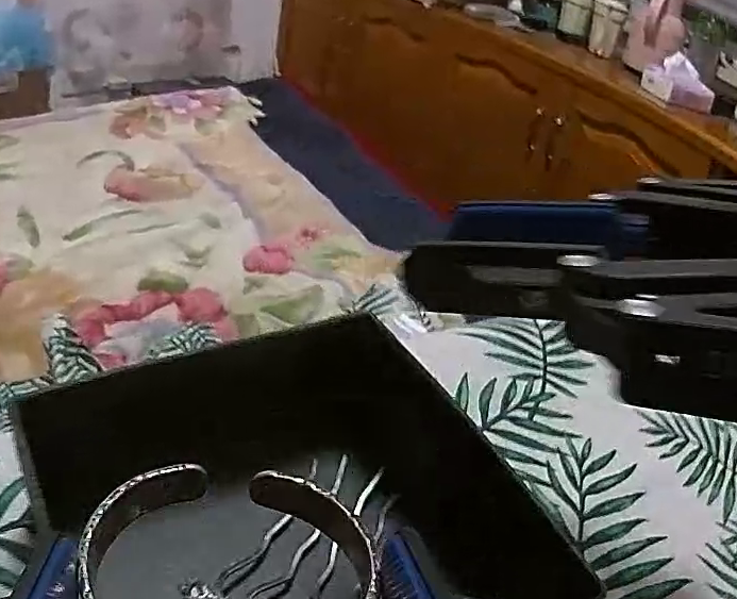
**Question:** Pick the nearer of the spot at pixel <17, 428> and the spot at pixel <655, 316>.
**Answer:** The spot at pixel <655, 316>

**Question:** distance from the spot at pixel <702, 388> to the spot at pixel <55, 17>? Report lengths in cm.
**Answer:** ~200.4 cm

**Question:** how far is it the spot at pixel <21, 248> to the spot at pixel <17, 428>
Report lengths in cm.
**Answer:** ~73.9 cm

